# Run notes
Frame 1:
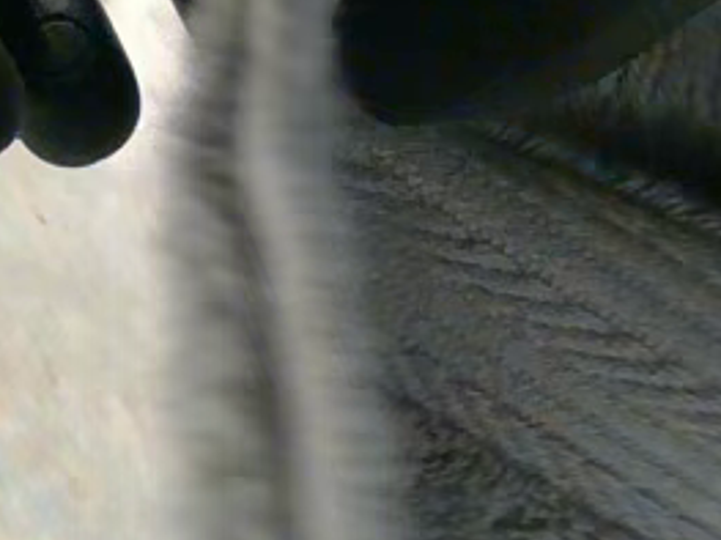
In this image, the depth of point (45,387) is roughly 22.3 inches.
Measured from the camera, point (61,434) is 22.0 inches away.
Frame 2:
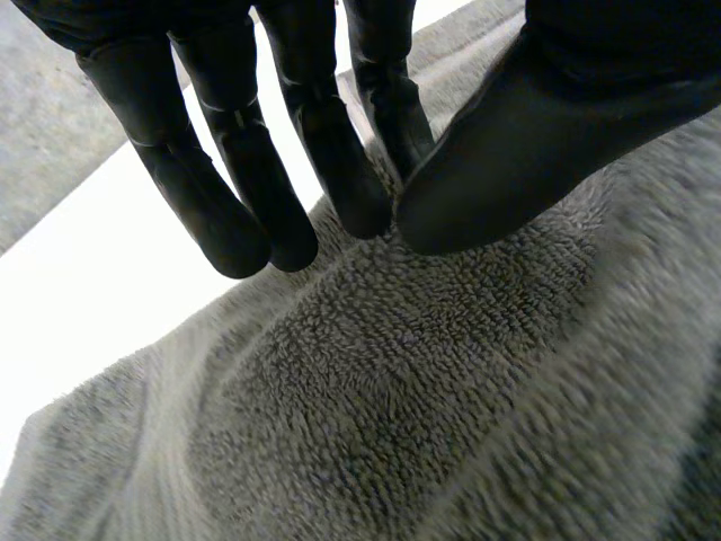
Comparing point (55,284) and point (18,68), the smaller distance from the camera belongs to point (55,284).
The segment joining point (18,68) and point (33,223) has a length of 6.4 inches.
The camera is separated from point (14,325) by 12.0 inches.
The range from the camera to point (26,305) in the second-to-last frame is 22.8 inches.
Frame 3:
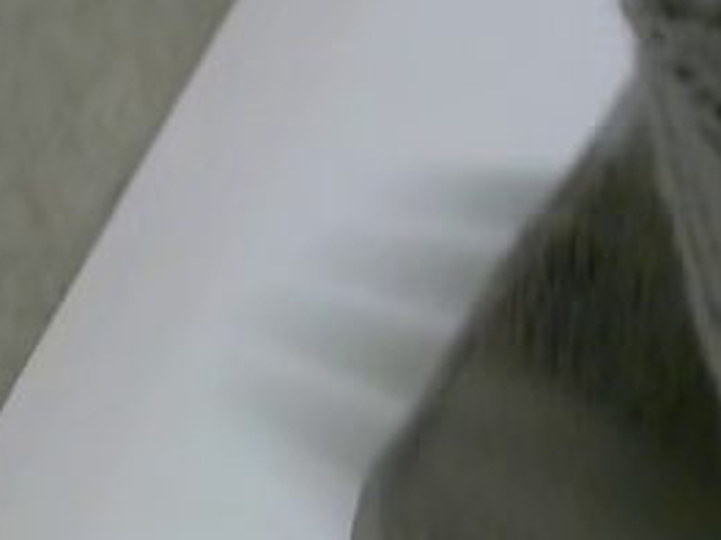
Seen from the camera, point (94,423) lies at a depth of 16.7 inches.
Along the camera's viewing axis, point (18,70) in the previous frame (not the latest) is 18.2 inches out.
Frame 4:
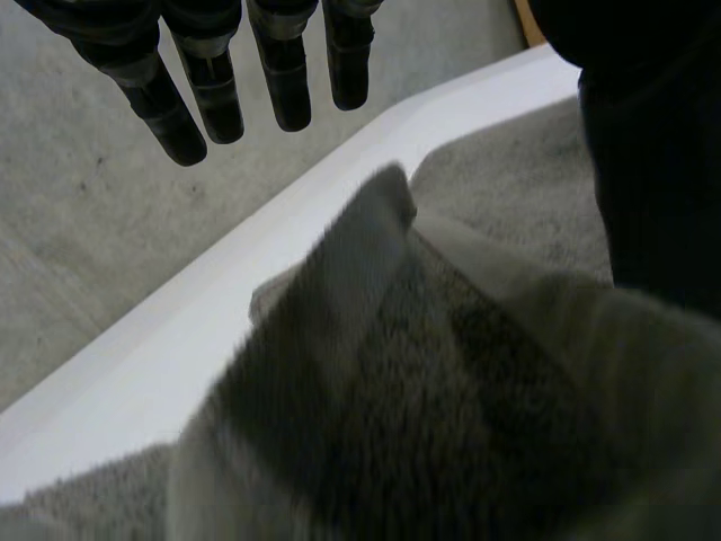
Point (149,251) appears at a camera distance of 22.8 inches.
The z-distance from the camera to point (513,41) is 45.3 inches.
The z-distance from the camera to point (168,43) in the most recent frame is 23.2 inches.
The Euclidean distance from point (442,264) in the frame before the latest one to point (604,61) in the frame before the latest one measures 2.6 inches.
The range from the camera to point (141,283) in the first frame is 23.2 inches.
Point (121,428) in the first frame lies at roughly 22.2 inches from the camera.
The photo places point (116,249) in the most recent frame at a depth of 21.8 inches.
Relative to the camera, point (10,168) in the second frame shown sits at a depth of 18.1 inches.
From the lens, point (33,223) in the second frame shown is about 18.8 inches away.
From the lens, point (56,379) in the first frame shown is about 22.4 inches away.
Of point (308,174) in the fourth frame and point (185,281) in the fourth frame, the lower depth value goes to point (185,281) in the fourth frame.
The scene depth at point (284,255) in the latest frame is 16.3 inches.
